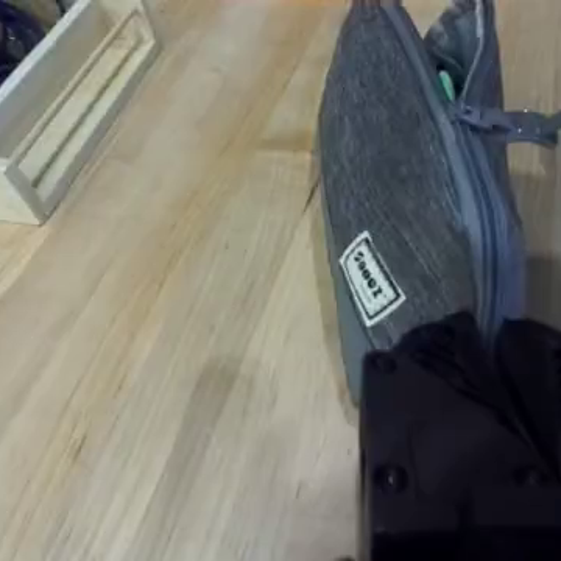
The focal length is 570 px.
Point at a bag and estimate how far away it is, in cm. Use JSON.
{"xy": [415, 127], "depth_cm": 23.3}
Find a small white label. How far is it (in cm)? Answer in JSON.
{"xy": [377, 295], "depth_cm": 22.9}
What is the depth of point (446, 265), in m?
0.212
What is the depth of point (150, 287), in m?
0.295
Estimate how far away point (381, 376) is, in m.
0.137
